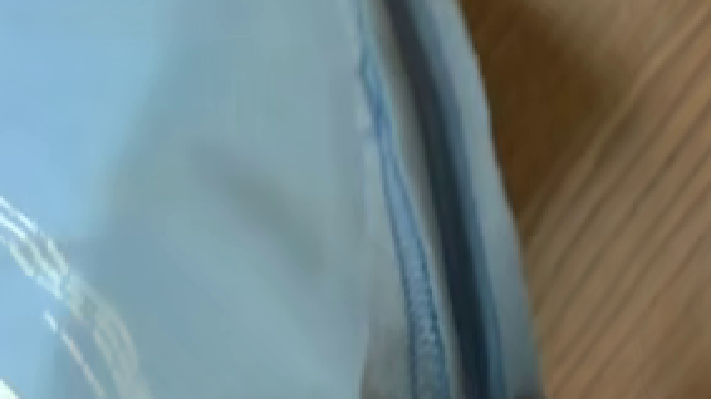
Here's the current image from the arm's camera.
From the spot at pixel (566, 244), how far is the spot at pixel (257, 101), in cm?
14.5 cm.
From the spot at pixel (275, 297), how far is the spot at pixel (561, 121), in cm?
15.1 cm.
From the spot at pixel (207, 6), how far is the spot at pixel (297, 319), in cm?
14.2 cm.
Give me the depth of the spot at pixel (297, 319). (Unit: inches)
14.7 in.
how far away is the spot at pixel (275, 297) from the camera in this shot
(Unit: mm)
377 mm.
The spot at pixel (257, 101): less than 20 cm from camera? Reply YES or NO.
NO.
